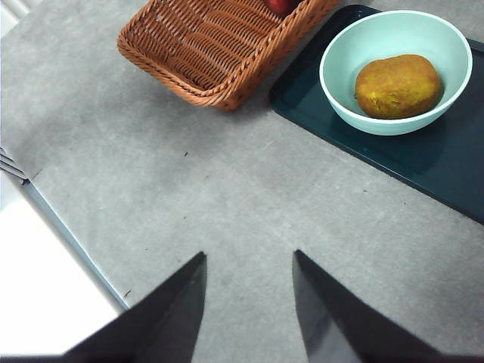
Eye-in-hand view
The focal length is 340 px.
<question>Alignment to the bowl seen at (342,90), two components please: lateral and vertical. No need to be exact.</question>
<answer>Depth aside, aligning with the bowl seen at (342,90) needs a move of 9 cm right and 3 cm up.</answer>
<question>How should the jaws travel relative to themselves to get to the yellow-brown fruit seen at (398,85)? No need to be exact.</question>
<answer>I can touch the yellow-brown fruit seen at (398,85) with my fingertips by moving 13 cm right, 4 cm up and 20 cm forward.</answer>
